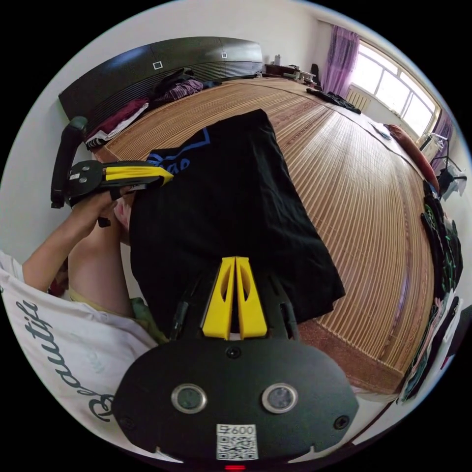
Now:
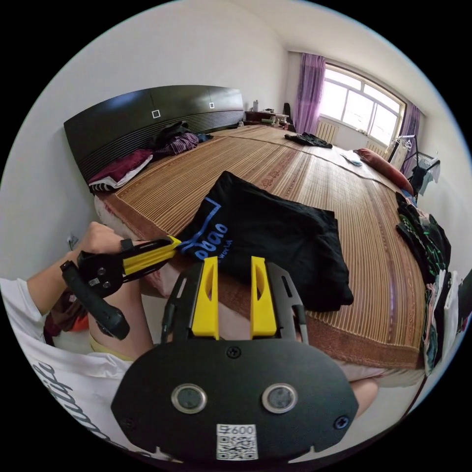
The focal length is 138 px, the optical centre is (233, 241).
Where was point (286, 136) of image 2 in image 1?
[308, 90]
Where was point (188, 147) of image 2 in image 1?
[189, 92]
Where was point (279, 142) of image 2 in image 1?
[298, 93]
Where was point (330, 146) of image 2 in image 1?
[358, 111]
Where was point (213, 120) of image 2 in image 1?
[225, 69]
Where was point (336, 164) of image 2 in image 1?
[362, 128]
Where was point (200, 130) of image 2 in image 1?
[209, 79]
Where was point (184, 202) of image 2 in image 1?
[165, 144]
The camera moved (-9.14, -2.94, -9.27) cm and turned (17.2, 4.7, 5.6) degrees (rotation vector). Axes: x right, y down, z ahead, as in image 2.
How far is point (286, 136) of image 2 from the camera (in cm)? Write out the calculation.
Same point in image 1: (308, 90)
Lens distortion: too large to triangulate
Depth by eye ≈ 120.7 cm
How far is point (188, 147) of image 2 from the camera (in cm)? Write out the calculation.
Same point in image 1: (189, 92)
Lens distortion: too large to triangulate
Depth by eye ≈ 90.9 cm
